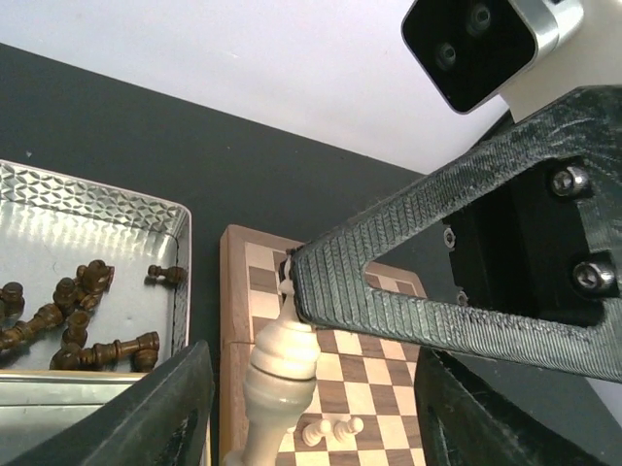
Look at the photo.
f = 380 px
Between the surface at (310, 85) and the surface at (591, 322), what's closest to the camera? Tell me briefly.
The surface at (591, 322) is nearer.
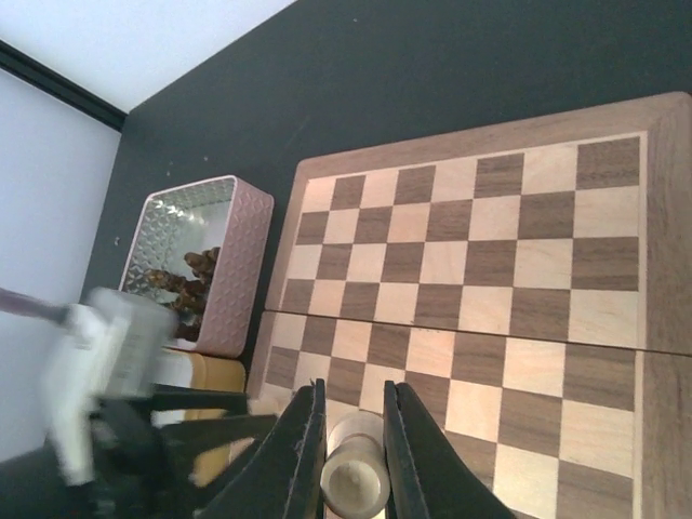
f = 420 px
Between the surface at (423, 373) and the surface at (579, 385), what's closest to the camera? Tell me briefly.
The surface at (579, 385) is nearer.
